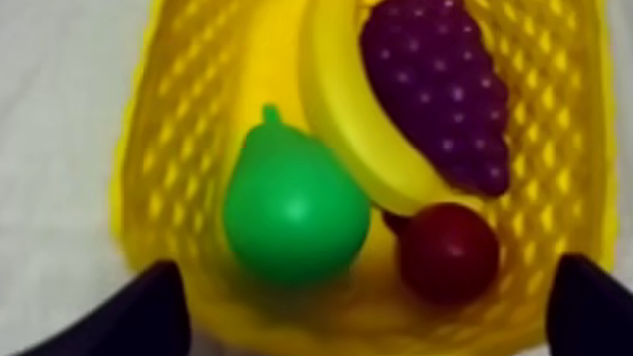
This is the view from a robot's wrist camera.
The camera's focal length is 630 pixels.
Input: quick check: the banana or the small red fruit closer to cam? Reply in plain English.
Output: The small red fruit, I think.
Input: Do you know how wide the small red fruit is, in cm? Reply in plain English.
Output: About 4.3 centimetres across.
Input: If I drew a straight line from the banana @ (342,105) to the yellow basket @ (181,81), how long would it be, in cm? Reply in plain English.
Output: My estimate is 8.0 centimetres.
